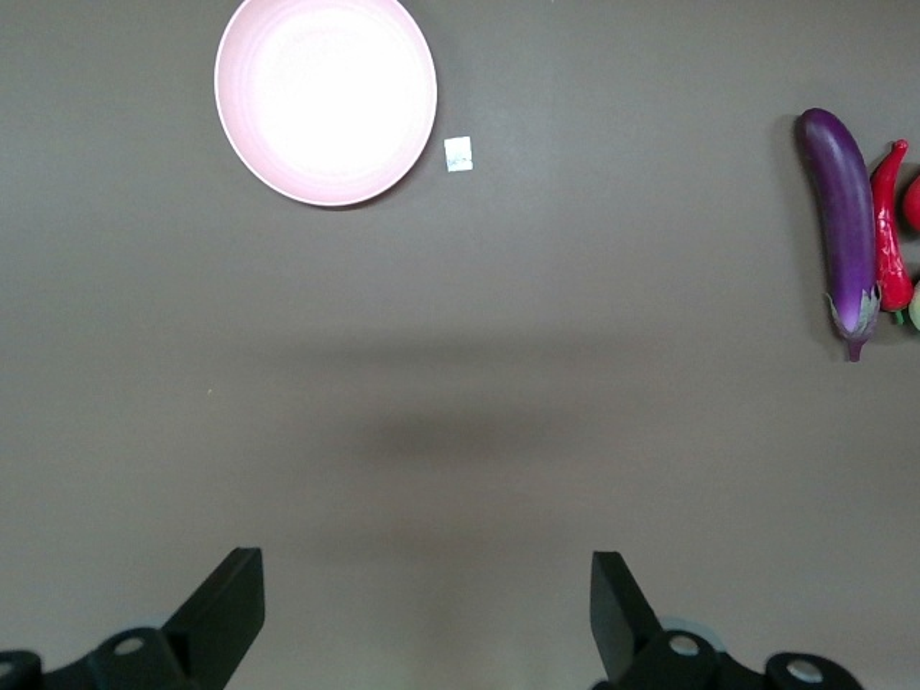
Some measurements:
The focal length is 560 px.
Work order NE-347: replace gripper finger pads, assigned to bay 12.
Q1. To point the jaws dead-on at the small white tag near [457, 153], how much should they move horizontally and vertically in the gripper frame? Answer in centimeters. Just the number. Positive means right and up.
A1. (0.3, 21.8)

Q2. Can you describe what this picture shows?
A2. Two black gripper fingers reach in from the bottom over a grey surface with a pale pink round dish, a small white tag, and some vegetables at the right edge.

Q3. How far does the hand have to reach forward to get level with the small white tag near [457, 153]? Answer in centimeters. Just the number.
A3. 38.6

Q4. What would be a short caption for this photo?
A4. Gripper above a sparsely set grey surface

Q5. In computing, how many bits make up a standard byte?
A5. Eight

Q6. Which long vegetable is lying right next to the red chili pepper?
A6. A purple eggplant

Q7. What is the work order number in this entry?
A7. NE-347

